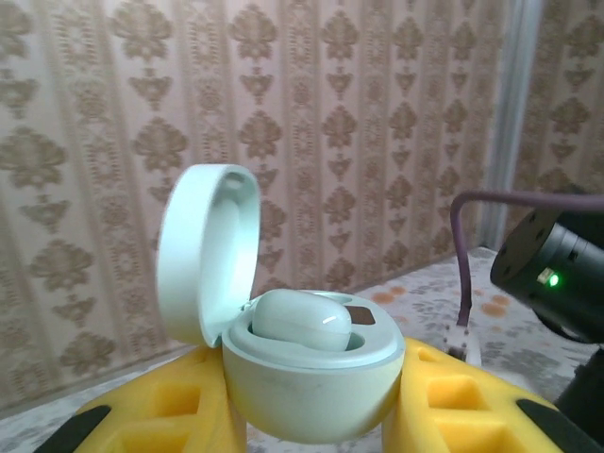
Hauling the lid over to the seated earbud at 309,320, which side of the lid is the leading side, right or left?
right

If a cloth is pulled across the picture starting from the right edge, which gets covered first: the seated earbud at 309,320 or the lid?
the seated earbud

